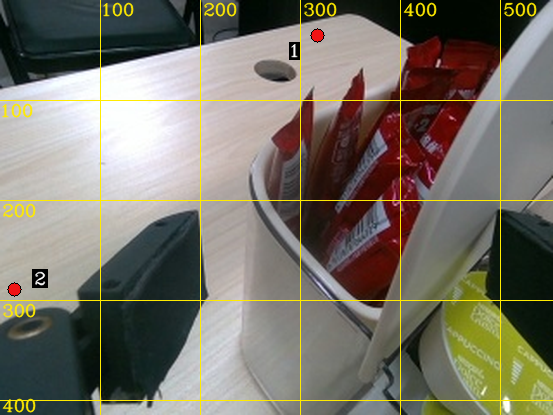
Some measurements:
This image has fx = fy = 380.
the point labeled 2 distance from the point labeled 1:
0.457 m
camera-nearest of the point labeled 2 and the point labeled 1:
the point labeled 2
